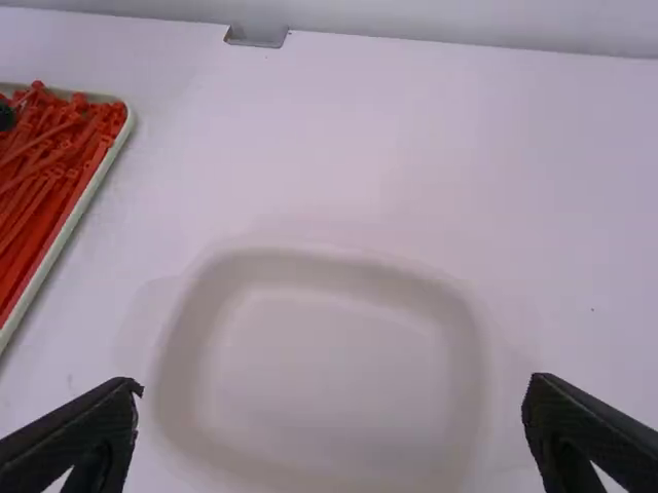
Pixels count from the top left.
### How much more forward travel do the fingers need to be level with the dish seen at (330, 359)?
About 134 mm

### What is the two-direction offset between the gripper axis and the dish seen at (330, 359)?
Left 1 mm and down 104 mm

